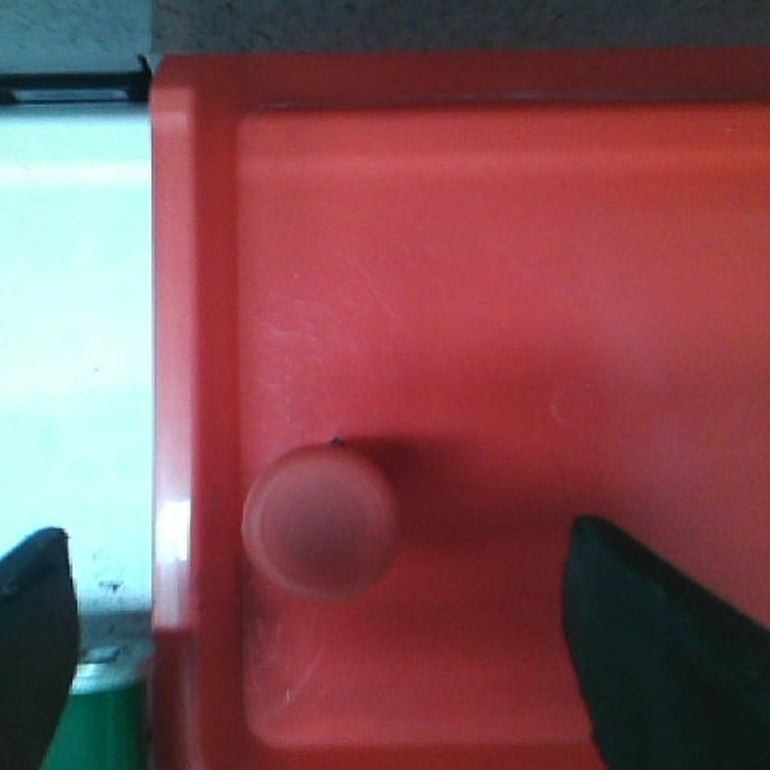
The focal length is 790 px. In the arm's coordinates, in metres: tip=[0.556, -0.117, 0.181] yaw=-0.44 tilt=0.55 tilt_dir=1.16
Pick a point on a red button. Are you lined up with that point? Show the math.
Red button: pixel (319, 519)
Where the gripper would land: (342, 562)
Error right in the image ≈ -0.005 m
Error up in the image ≈ 0.010 m
Image right, in the arm's axes = (cos(yaw), sin(yaw)) = (cos(-0.44), sin(-0.44)) = (0.905, -0.426)
Image up, in the arm's axes = (-sin(yaw), cos(yaw)) = (0.426, 0.905)
Move = error right × image right + error up × image up = -0.005 × (0.905, -0.426) + 0.010 × (0.426, 0.905) = (0.000, 0.011) m
Goal = tip + move = (0.556, -0.117) + (0.000, 0.011) = (0.556, -0.106) m
Distance to move = √(0.000² + 0.011²) = 0.011 m
Lined up (within 0.02 m)? 0.011 < 0.02, so yes
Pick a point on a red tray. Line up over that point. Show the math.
Red tray: pixel (532, 242)
Where the gripper would land: (342, 562)
Error right in the image ≈ 0.068 m
Error up in the image ≈ 0.103 m
Image right, in the arm's axes = (cos(yaw), sin(yaw)) = (cos(-0.44), sin(-0.44)) = (0.905, -0.426)
Image up, in the arm's axes = (-sin(yaw), cos(yaw)) = (0.426, 0.905)
Move = error right × image right + error up × image up = 0.068 × (0.905, -0.426) + 0.103 × (0.426, 0.905) = (0.105, 0.064) m
Goal = tip + move = (0.556, -0.117) + (0.105, 0.064) = (0.661, -0.053) m
Distance to move = √(0.105² + 0.064²) = 0.123 m
Lined up already (within 0.02 m)? 0.123 ≥ 0.02, so no
